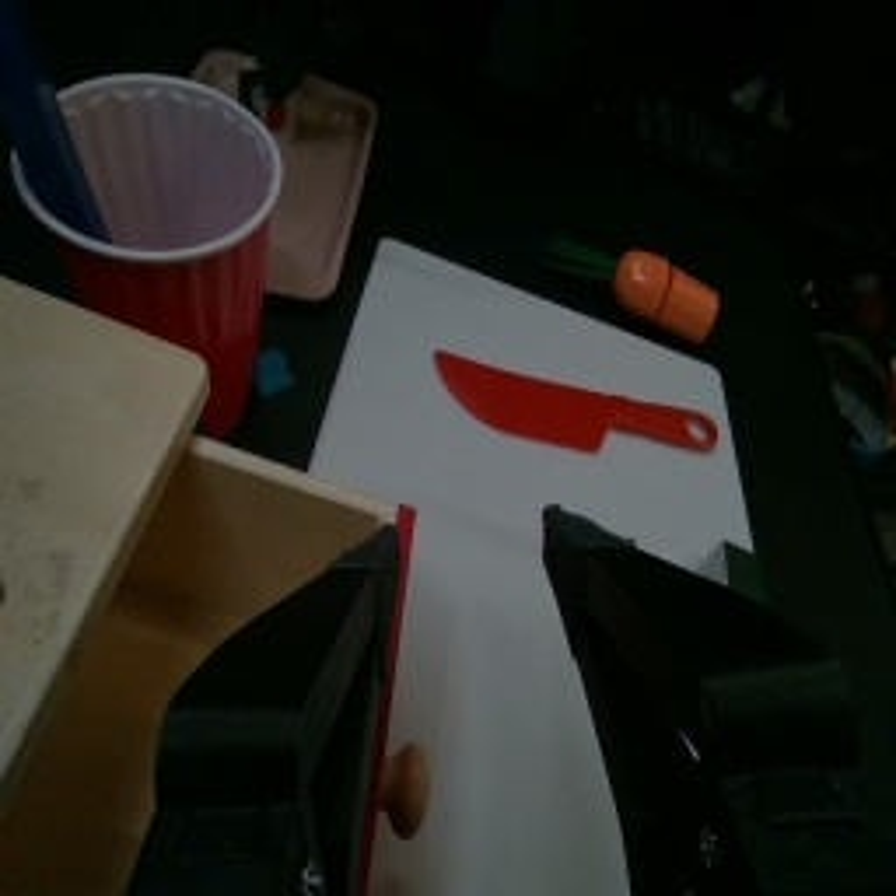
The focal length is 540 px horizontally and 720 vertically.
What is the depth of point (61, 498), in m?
0.124
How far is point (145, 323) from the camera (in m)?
0.184
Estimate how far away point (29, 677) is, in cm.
10.6
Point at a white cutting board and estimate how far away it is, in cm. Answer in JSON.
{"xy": [491, 684], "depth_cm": 22.0}
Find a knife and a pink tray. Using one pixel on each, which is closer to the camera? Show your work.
Knife: at (512, 404), depth ~ 29.6 cm
Pink tray: at (323, 138), depth ~ 38.2 cm
Compare the depths: 29.6 < 38.2
Answer: knife
